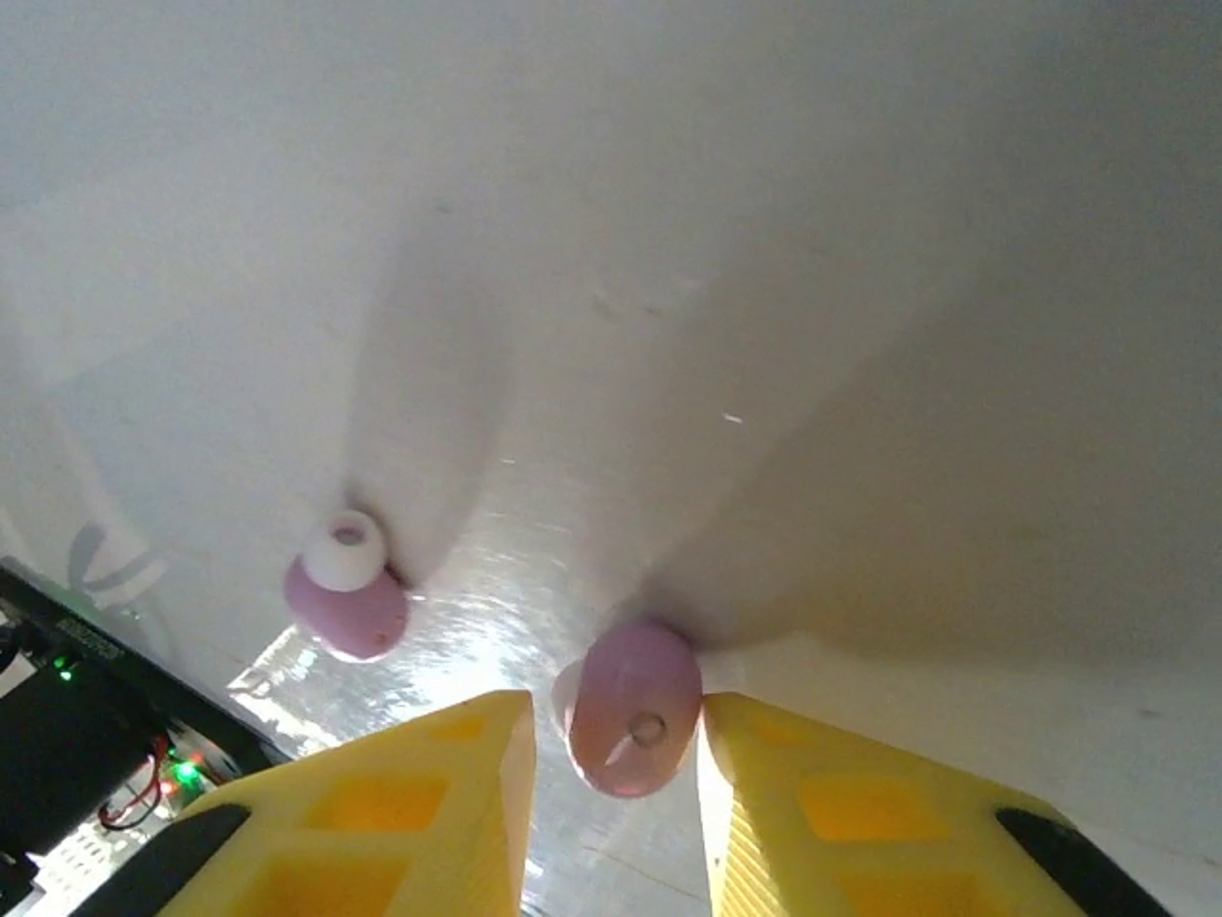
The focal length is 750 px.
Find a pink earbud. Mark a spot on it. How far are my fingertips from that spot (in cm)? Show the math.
Where the fingertips would meet: pixel (618, 727), depth ≈ 9.4 cm
Pink earbud: pixel (634, 703), depth ≈ 8.1 cm
Ahead = object depth − fingertip depth = 8.1 − 9.4 = -1.3 cm
Right of the fingertips ≈ 0.2 cm
Down from the fingertips ≈ -0.7 cm
Total distance = √(ahead² + right² + down²) = √((-1.3)² + 0.2² + (-0.7)²) = 1.5 cm
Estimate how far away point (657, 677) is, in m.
0.082
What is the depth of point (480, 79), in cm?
6.1
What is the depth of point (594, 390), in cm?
7.5
